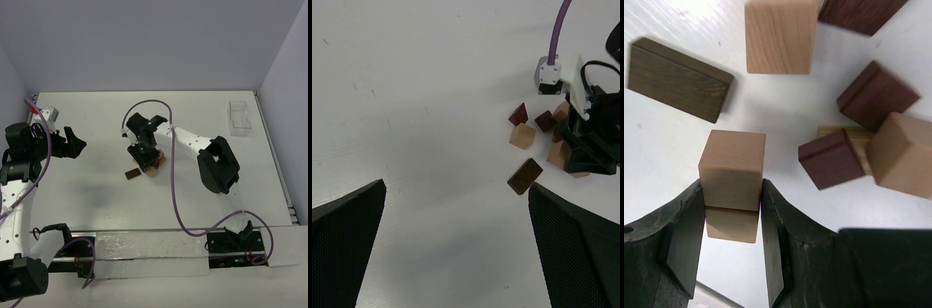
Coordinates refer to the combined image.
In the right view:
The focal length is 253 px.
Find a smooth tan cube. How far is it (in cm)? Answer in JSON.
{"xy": [730, 160], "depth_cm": 11.9}
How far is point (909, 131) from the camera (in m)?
0.12
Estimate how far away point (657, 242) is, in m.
0.06
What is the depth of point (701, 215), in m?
0.13
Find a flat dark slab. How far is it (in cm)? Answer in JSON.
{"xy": [680, 80], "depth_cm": 14.5}
